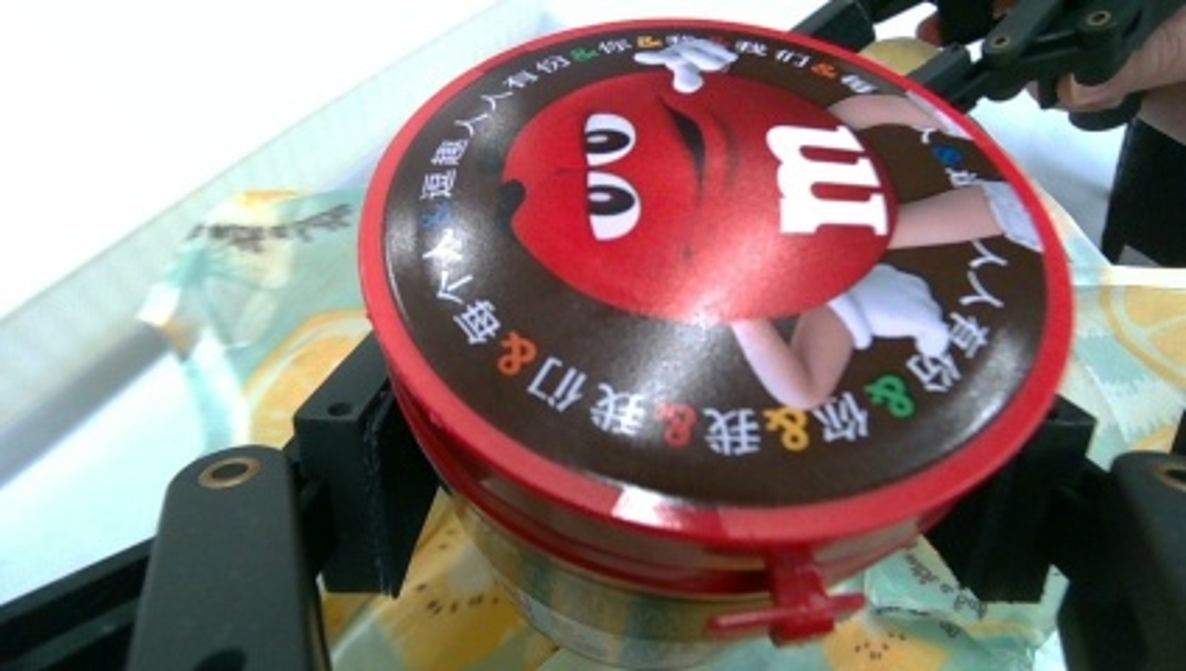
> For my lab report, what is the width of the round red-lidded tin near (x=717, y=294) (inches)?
That'd be about 2.8 inches.
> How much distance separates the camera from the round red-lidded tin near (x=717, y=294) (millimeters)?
Estimated at 60 millimeters.
